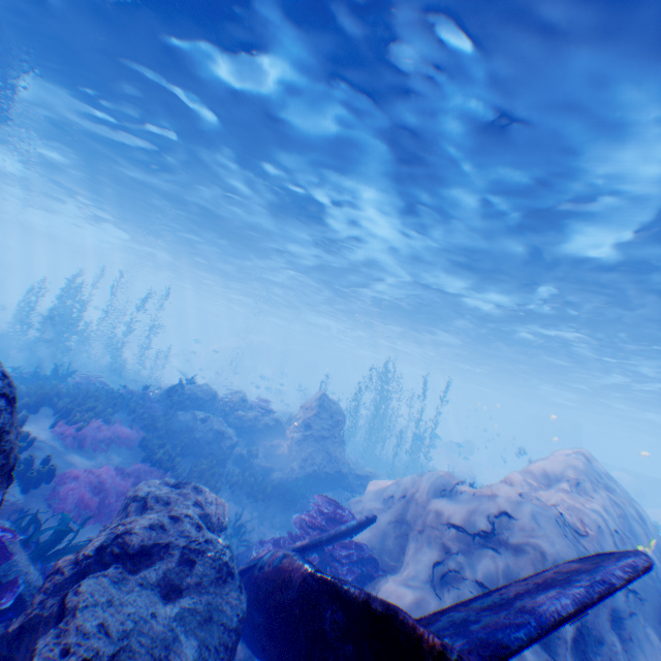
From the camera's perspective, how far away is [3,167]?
2388cm

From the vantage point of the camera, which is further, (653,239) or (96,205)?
(96,205)

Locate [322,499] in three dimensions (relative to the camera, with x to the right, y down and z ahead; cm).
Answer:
(-19, 414, 811)

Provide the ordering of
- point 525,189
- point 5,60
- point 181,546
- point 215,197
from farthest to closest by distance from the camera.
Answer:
point 215,197 > point 5,60 > point 525,189 > point 181,546

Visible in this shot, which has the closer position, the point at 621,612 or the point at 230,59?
the point at 621,612

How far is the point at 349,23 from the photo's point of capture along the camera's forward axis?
24.0 feet

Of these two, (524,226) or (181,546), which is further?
(524,226)

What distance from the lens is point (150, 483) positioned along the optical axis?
19.9 feet

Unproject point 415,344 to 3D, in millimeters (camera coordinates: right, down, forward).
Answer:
(9910, 1622, 38438)

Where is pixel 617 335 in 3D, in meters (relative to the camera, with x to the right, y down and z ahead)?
(16.21, 0.26, 18.69)

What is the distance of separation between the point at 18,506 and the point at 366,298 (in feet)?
76.6

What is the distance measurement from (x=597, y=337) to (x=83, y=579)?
2490cm

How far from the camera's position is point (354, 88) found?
8.84 m

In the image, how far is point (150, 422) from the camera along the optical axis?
1221 centimetres

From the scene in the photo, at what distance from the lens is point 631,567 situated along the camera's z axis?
8.42 feet

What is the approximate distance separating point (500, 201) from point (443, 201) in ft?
6.25

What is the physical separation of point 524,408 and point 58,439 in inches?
2885

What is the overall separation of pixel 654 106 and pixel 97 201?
1196 inches

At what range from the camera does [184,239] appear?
26875 millimetres

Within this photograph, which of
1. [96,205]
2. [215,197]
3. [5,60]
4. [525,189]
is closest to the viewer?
[525,189]

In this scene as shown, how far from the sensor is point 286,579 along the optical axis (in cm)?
356

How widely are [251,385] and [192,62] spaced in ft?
132

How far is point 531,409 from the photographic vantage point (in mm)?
63094
